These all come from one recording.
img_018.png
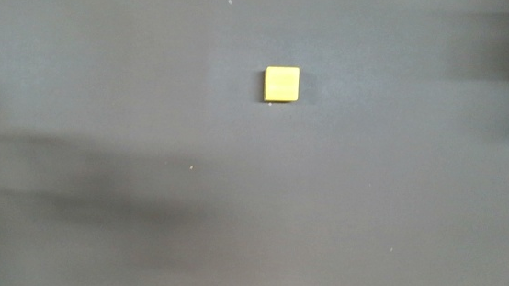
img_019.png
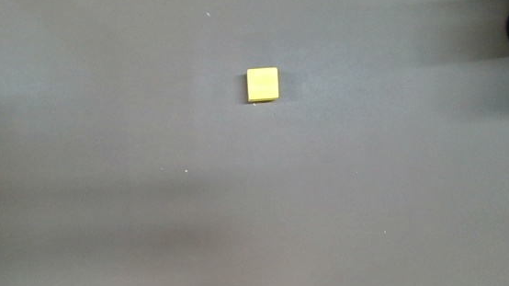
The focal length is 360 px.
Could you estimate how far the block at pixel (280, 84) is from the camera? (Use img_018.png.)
The block at pixel (280, 84) lies at roughly 54.3 cm from the camera.

